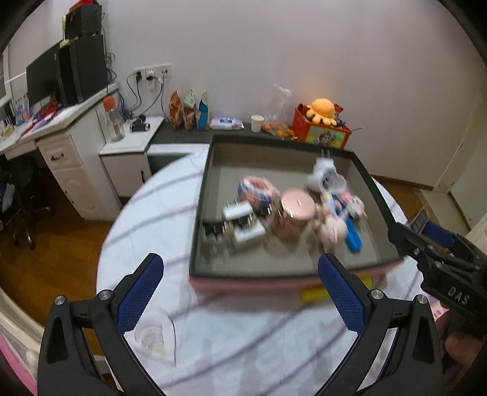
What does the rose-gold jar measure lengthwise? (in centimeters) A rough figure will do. 7
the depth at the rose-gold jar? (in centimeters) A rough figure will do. 21
